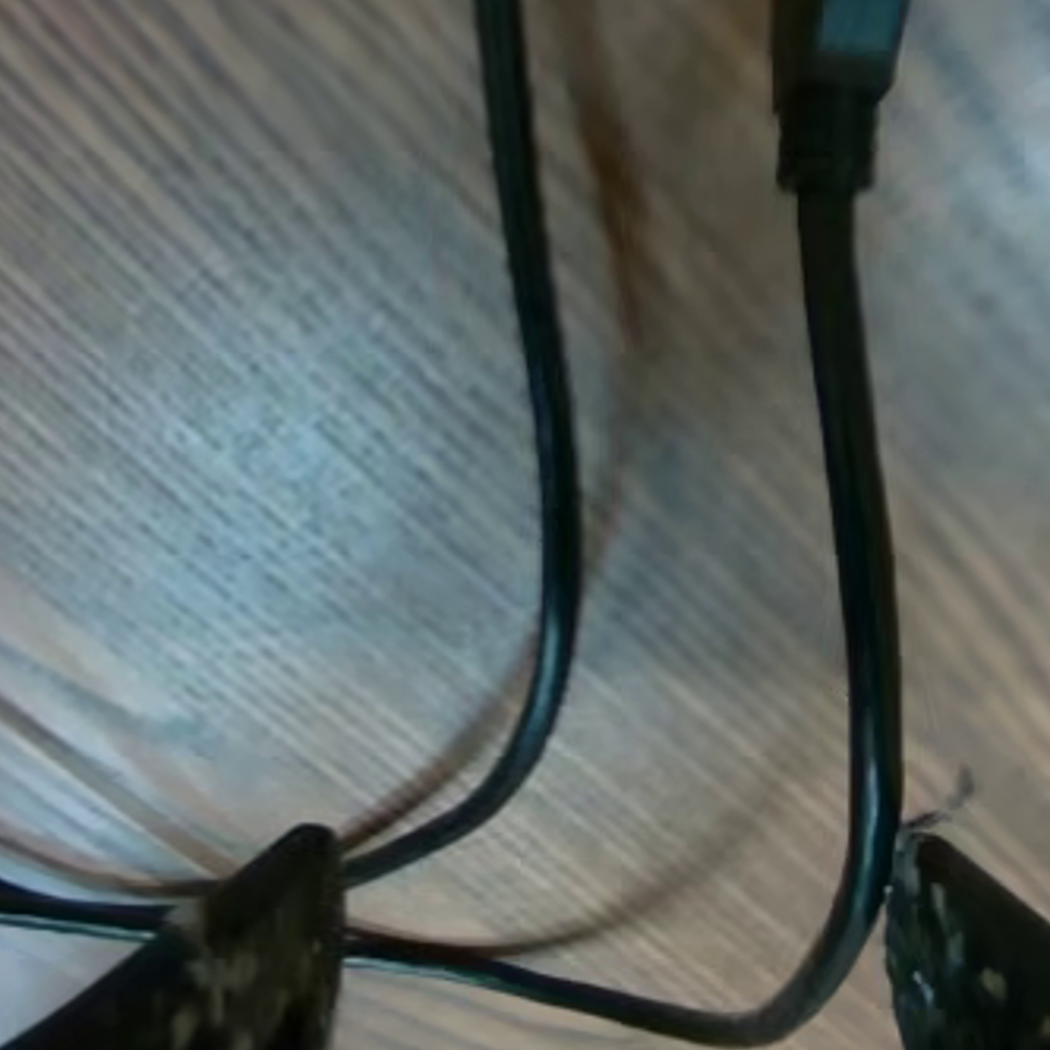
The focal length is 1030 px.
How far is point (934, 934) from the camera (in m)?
0.08
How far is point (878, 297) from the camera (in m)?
0.12
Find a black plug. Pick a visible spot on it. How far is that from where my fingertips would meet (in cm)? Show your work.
Where the fingertips would meet: pixel (613, 883), depth ≈ 9.5 cm
Black plug: pixel (827, 152), depth ≈ 10.4 cm
Forward = object depth - fingertip depth = 10.4 - 9.5 = 0.9 cm
Right of the fingertips ≈ 2.2 cm
Down from the fingertips ≈ -7.1 cm
Straight-line distance = √(forward² + right² + down²) = √(0.9² + 2.2² + (-7.1)²) = 7.5 cm
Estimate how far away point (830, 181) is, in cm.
10.4
